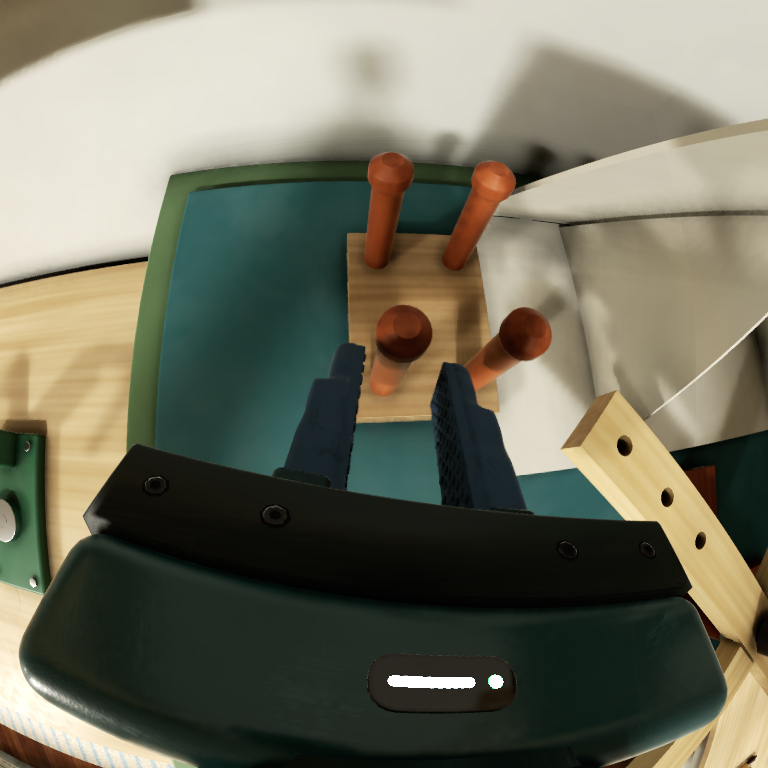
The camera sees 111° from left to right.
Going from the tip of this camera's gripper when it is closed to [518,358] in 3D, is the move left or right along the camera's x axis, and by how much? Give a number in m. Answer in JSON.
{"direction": "right", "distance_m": 0.047}

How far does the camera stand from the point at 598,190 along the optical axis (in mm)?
150

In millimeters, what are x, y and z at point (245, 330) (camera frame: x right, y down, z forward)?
(-88, -34, 242)

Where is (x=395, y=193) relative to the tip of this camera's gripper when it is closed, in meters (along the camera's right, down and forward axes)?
(-0.001, -0.083, 0.013)

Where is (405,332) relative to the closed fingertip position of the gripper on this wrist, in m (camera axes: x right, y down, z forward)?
(0.002, -0.015, -0.015)

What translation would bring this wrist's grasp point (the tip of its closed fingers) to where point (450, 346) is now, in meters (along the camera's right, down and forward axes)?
(0.033, -0.019, 0.080)

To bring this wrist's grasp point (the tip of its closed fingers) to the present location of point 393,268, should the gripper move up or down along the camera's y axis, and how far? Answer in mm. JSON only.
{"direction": "up", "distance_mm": 69}

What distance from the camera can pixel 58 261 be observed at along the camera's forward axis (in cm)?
36.4

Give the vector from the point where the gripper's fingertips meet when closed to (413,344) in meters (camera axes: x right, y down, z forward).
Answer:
(0.004, -0.011, -0.014)

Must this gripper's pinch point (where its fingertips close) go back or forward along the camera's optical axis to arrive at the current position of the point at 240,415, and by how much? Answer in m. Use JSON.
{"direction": "forward", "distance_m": 0.077}

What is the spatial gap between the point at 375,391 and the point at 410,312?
3.29 inches

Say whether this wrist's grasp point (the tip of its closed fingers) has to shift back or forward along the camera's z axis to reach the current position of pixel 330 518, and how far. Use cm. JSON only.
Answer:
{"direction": "back", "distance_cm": 9.3}

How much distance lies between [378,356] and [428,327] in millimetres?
31

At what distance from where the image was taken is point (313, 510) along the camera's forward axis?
0.06 metres

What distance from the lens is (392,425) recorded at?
23.8 cm

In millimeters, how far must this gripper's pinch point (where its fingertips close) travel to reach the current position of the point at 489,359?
48

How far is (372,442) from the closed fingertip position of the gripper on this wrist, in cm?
9.1

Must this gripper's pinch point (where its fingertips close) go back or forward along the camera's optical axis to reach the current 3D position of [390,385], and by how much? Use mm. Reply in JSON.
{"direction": "forward", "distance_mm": 43}

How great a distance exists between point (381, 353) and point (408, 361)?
16 millimetres

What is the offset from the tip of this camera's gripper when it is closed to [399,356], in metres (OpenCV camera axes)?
(0.000, -0.007, -0.012)
